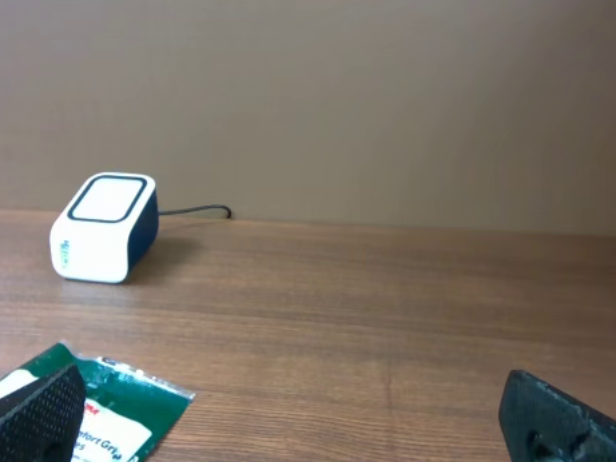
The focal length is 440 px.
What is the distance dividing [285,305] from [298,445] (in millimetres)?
168

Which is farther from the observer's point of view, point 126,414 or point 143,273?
point 143,273

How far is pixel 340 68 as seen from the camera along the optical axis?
1.798 ft

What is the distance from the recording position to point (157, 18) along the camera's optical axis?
1.717ft

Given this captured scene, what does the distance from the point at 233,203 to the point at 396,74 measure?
283mm

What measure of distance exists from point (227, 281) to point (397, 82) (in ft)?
1.071

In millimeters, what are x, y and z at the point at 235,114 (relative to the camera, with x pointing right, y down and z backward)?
(-97, -156, -574)

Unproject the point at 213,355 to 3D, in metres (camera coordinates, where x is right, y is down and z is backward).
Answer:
(-0.082, 0.108, -0.371)

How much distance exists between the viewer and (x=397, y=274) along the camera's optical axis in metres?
0.512

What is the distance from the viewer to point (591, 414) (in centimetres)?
7.3

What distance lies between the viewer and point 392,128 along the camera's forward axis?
0.580m

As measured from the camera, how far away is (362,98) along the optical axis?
0.563m

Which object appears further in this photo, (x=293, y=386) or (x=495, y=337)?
(x=495, y=337)

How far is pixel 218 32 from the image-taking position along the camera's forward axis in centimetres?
53.0

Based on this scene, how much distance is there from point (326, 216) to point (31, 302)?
1.261 feet

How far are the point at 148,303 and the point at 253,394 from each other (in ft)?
0.541

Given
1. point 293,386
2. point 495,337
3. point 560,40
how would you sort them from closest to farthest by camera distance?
point 293,386 → point 495,337 → point 560,40

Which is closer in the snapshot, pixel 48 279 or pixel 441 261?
pixel 48 279

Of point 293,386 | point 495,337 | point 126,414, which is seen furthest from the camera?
point 495,337

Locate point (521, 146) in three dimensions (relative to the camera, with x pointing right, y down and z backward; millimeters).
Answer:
(286, -114, -588)

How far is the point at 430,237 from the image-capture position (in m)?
0.609

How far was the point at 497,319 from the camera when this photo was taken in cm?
44.1

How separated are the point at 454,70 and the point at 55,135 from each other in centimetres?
54.3
